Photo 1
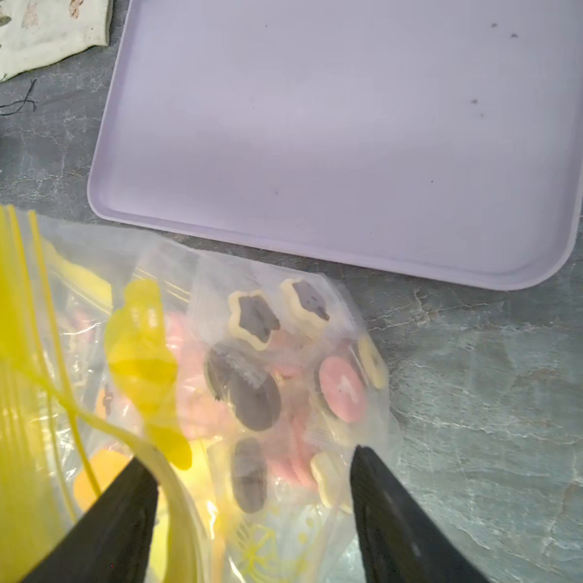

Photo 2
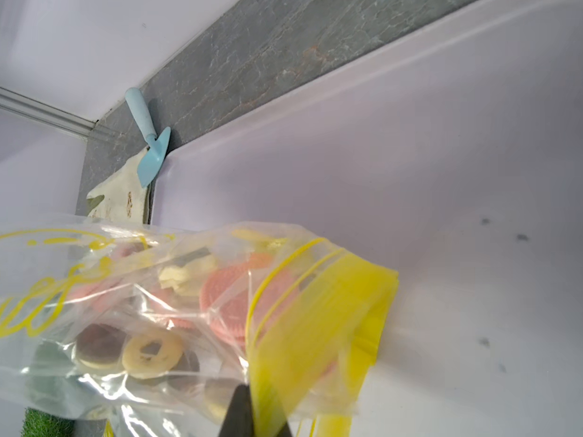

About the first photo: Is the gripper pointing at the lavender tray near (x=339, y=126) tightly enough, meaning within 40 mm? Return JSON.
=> {"result": false}
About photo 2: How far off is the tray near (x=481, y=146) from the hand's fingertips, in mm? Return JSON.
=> {"result_mm": 152}
